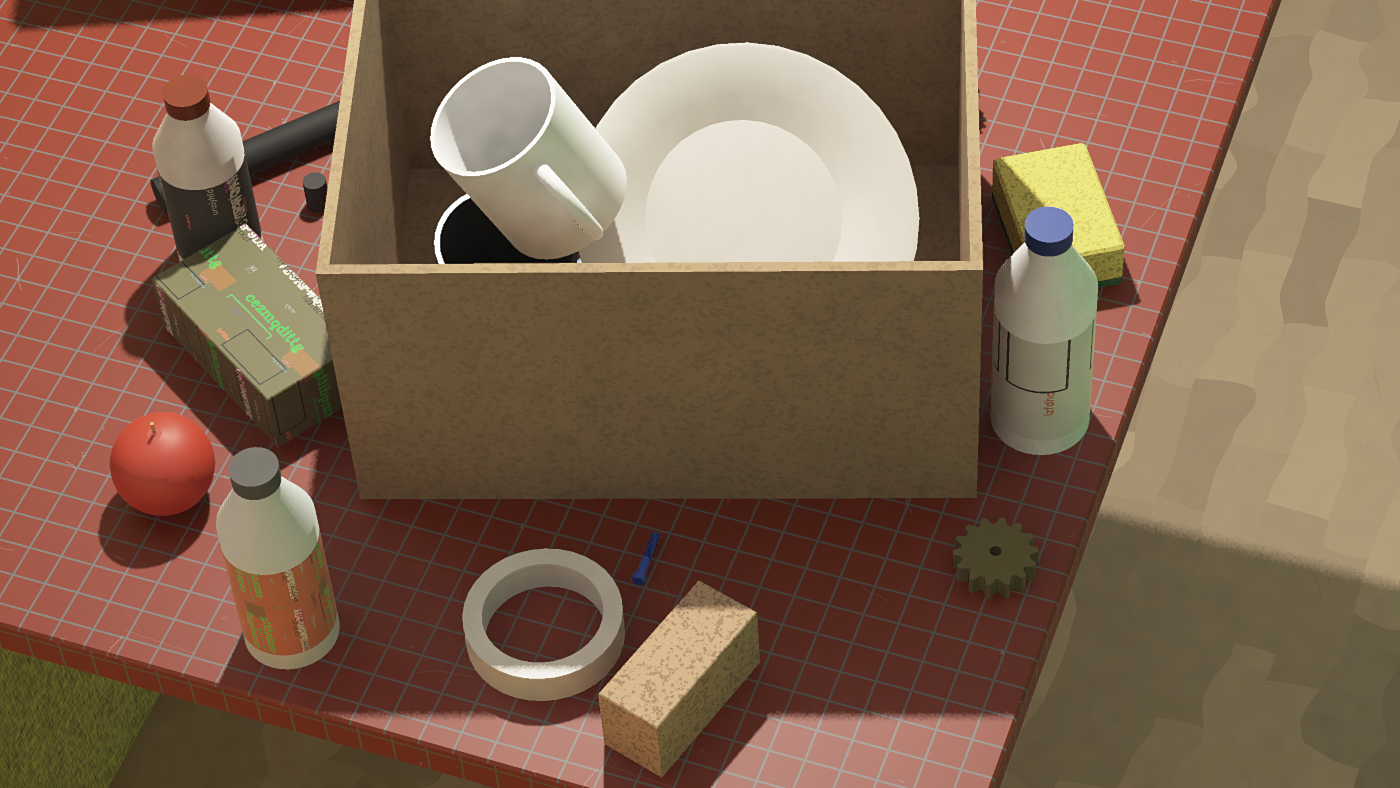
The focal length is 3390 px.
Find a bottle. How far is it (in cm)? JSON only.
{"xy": [276, 564], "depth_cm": 204.2}
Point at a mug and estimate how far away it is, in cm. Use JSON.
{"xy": [547, 176], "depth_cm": 205.3}
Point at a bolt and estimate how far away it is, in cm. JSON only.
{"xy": [646, 560], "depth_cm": 215.6}
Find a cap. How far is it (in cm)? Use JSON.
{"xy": [315, 191], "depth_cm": 235.7}
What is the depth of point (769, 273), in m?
2.025
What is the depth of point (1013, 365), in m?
2.148
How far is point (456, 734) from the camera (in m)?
2.086
